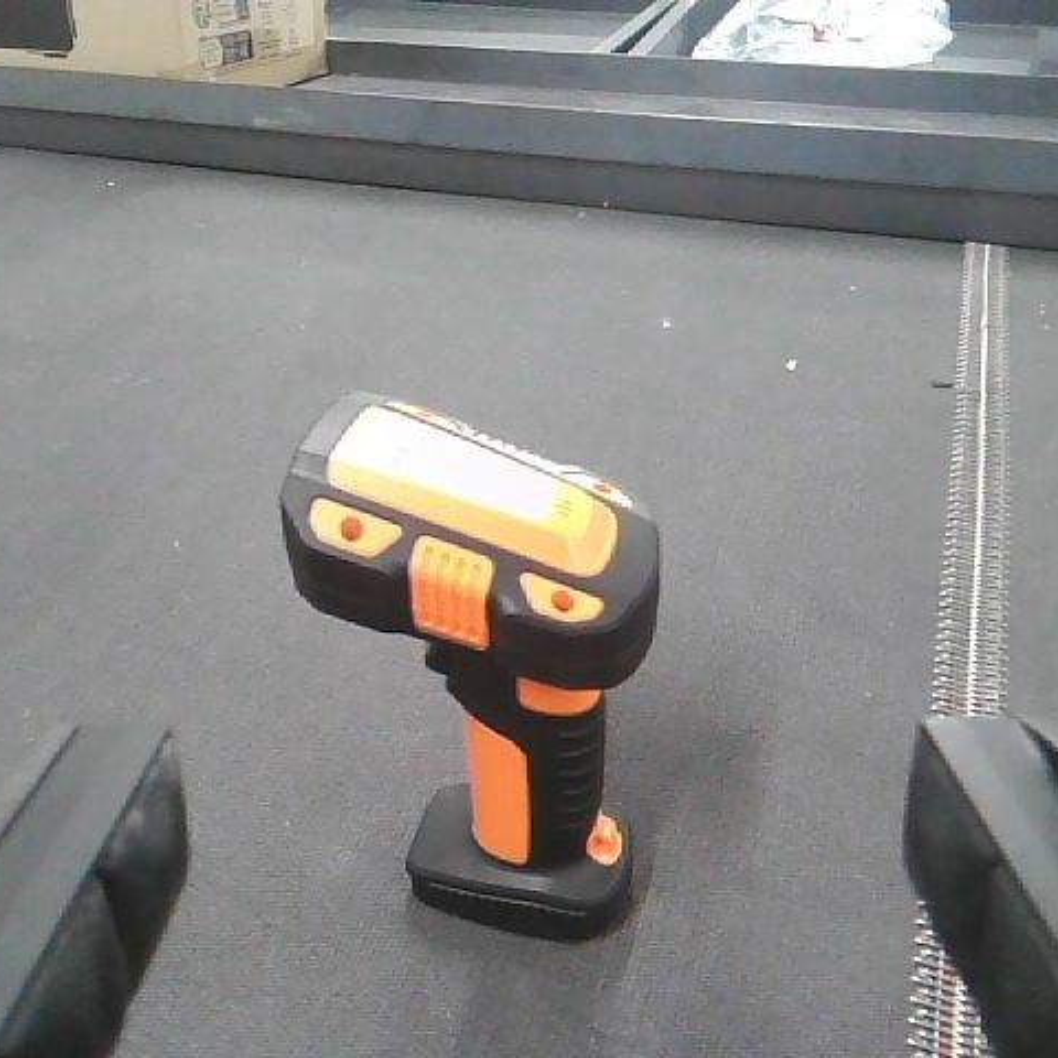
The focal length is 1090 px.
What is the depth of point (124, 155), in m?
1.037
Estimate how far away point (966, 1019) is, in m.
0.338
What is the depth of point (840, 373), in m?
0.680
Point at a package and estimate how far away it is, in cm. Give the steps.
Pixel: (878, 34)
Endpoints: (708, 34), (951, 34)
Size in the image = 951 - 708 = 243 px
Actual size: about 32.6 cm
Depth = focal length * actual size / size in the image = 1090 * 32.6 / 243 = 146.2 cm
